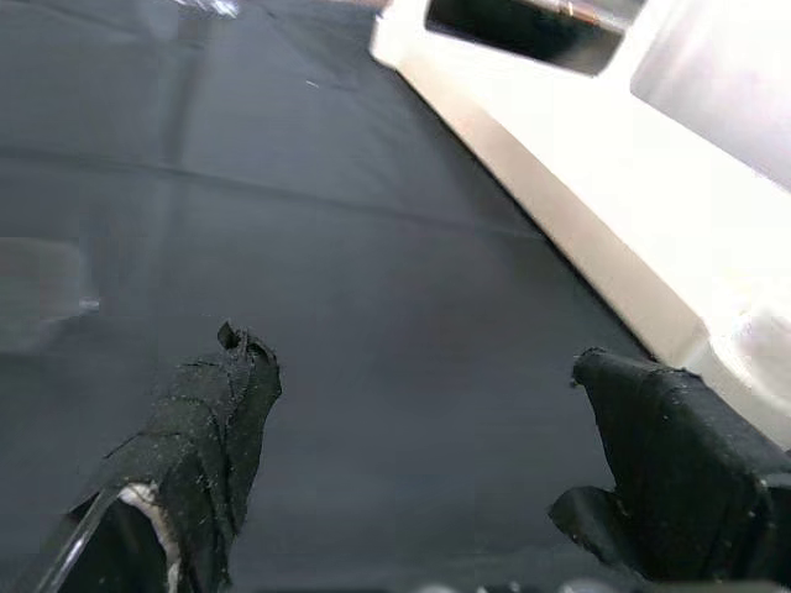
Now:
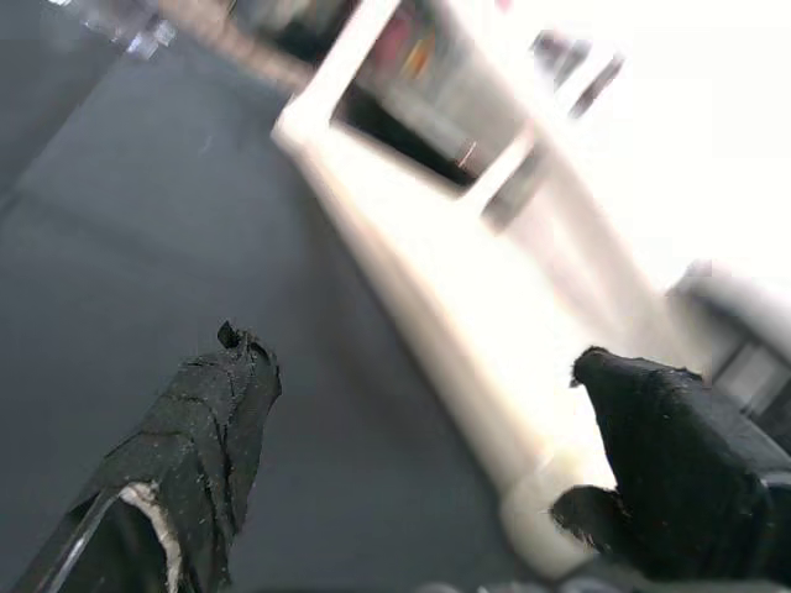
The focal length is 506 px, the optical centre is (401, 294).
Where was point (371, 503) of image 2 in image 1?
[536, 372]
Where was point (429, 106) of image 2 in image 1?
out of view
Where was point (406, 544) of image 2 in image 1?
[580, 406]
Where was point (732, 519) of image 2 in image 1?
on the gripper
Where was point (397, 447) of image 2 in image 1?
[551, 318]
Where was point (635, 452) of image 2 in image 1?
on the gripper
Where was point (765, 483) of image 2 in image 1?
on the gripper
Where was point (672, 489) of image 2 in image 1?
on the gripper
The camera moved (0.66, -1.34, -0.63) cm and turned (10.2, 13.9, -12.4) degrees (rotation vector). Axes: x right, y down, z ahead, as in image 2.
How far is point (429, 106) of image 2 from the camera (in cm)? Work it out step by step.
Match in image 1: out of view, so can't triangulate
Depth ≈ 85.1 cm
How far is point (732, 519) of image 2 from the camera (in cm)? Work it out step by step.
Match in image 1: it moves with the camera, so can't triangulate
Depth ≈ 6.3 cm
